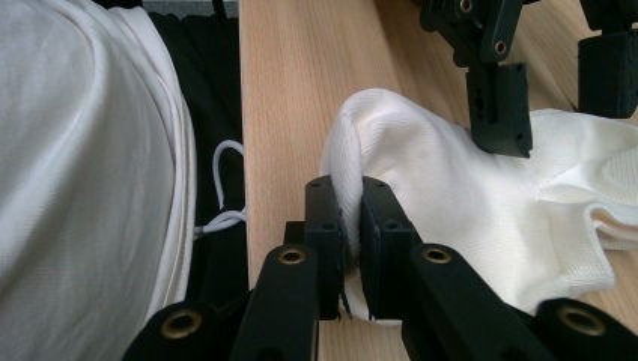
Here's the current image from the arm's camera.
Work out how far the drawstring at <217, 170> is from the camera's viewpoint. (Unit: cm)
19.6 cm.

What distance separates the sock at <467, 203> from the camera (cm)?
12.6 cm.

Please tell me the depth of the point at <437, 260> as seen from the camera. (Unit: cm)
6.4 cm.

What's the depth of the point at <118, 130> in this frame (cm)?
14.8 cm.

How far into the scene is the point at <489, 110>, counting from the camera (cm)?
13.7 cm.

